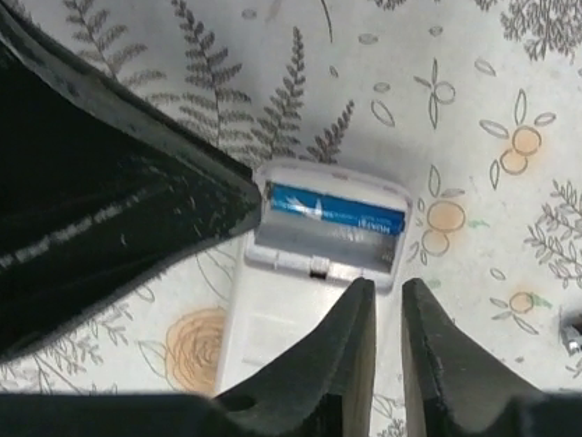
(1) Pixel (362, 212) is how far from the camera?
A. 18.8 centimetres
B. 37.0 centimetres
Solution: A
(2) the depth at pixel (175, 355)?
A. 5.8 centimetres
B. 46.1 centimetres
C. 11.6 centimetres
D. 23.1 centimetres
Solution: D
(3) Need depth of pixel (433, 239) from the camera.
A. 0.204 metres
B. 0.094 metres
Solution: A
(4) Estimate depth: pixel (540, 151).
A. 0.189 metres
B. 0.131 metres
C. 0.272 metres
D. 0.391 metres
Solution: A
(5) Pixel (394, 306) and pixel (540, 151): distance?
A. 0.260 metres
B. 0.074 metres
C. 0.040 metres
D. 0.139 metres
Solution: B
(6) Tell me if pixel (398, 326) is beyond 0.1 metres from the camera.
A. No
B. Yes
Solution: B
